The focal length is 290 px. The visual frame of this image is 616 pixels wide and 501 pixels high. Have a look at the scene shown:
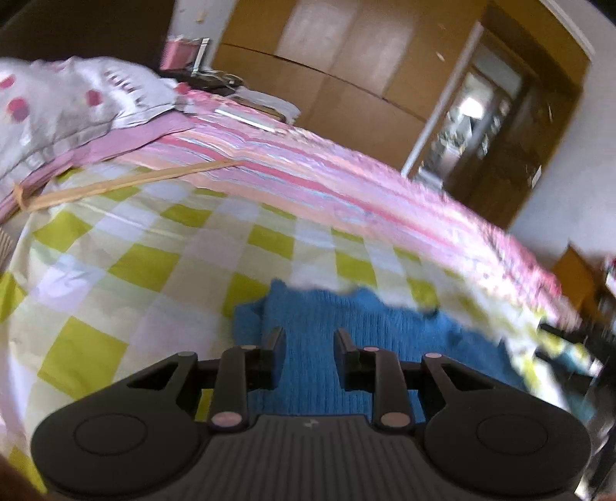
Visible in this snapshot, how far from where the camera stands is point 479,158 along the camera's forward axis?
287.6 centimetres

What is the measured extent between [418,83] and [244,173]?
1.896m

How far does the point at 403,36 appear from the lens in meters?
1.472

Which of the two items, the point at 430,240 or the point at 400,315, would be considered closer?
the point at 400,315

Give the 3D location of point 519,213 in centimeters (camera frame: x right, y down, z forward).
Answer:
(183.8, -46.8, 200.7)

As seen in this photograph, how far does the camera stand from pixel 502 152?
2338 mm

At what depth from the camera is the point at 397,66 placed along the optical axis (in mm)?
1621

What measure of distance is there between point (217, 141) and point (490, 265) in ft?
2.523

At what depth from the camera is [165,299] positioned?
0.212 meters

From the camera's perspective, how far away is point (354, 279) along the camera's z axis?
347 millimetres

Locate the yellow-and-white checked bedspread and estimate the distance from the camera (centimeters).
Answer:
[135, 266], 22.4 centimeters

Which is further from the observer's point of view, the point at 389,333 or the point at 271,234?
the point at 271,234

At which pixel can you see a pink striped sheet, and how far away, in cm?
(347, 181), 69.0 cm

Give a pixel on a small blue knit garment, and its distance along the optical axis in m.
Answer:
[320, 324], 0.248 m

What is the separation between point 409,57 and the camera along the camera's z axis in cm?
156.6

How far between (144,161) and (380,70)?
1.907 m

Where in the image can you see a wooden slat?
(116, 185)

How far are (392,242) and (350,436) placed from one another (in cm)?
46.4

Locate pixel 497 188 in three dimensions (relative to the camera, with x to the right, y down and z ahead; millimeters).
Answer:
(1850, -776, 2323)

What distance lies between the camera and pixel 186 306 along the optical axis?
215mm

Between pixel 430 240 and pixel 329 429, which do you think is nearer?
pixel 329 429

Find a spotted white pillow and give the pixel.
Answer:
(69, 100)
